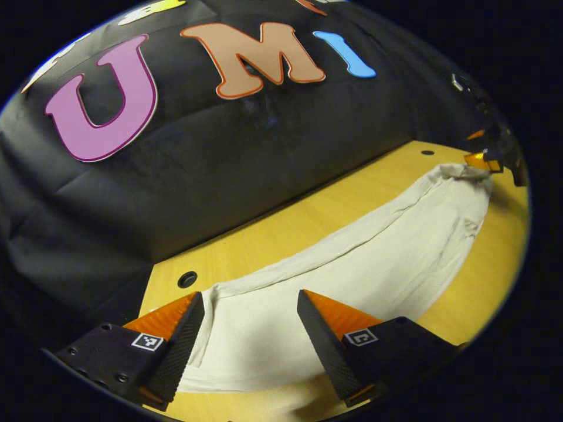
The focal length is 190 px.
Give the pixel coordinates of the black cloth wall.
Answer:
[168, 175]

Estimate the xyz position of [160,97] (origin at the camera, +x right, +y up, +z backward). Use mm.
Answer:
(-222, 261, -245)

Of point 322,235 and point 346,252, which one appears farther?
point 322,235

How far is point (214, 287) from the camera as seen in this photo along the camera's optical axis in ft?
0.950

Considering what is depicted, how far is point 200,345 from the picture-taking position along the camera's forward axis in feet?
0.598

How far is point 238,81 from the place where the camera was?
0.305 m

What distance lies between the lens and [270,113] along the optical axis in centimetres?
37.4

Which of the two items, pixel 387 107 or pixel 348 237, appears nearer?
pixel 348 237

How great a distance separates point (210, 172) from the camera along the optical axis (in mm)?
377

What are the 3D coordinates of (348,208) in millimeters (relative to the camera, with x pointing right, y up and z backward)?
(152, 6, -408)

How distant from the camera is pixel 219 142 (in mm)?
354

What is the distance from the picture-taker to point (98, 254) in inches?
11.53

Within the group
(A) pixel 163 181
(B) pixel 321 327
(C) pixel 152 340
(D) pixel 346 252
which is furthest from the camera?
(A) pixel 163 181

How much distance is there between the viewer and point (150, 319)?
7.6 cm

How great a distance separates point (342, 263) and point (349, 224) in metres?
0.104

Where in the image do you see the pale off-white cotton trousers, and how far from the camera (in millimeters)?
(343, 275), 248 millimeters

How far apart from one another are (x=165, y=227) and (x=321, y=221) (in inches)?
14.26

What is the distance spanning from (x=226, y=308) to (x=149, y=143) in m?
0.376

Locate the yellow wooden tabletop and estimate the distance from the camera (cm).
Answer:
(284, 228), 41.9 cm

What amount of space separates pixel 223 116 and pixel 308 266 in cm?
36.2
